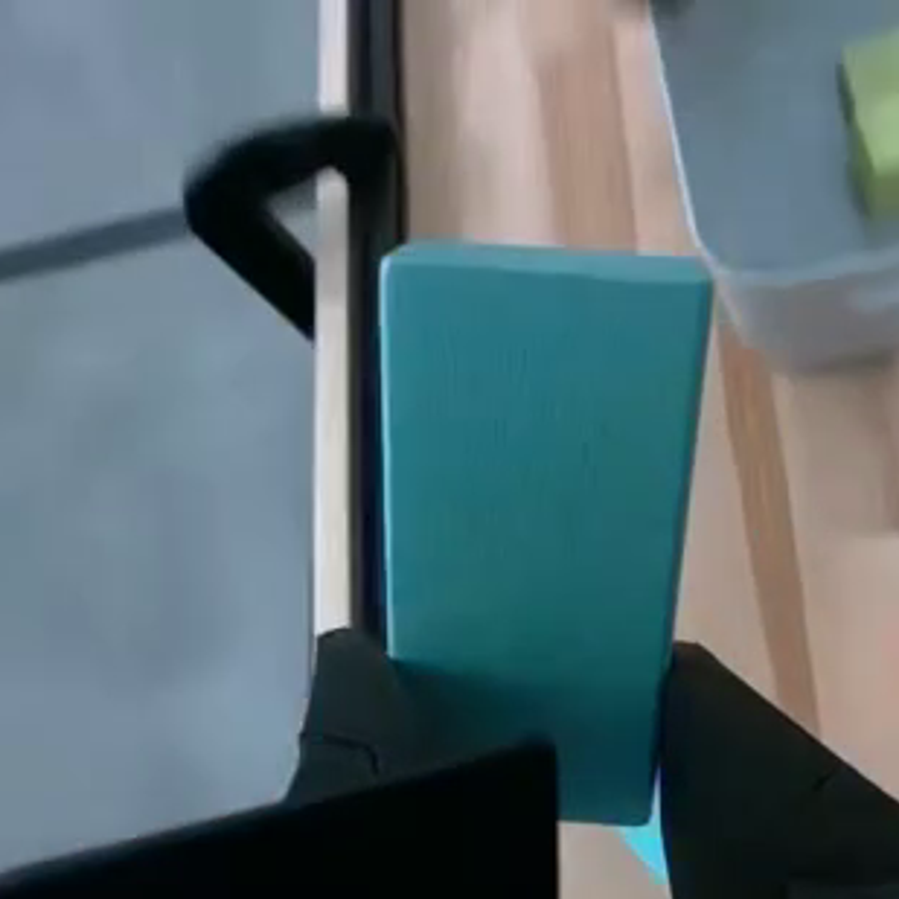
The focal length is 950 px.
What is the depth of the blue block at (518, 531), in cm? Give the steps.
Real size ≈ 3.0 cm
Edge pixels: (384, 522), (683, 544)
Apparent size = √((683 − 384)² + (544 − 522)²) = 300 px
Distance = focal length × real size ÷ apparent size = 950 × 3.0 ÷ 300 = 9.5 cm
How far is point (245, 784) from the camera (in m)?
1.331
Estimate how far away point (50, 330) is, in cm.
166.8
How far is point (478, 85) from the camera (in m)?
0.418
